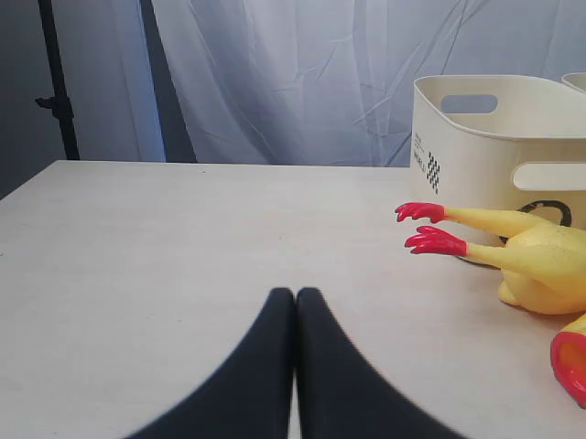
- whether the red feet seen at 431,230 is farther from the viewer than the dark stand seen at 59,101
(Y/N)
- N.
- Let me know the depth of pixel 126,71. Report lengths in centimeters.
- 101.0 cm.
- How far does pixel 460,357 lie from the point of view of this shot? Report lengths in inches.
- 14.2 in.
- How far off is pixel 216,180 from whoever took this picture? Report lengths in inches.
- 25.7 in.
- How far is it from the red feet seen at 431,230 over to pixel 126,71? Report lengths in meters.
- 0.862 m.
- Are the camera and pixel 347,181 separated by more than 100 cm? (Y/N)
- N.
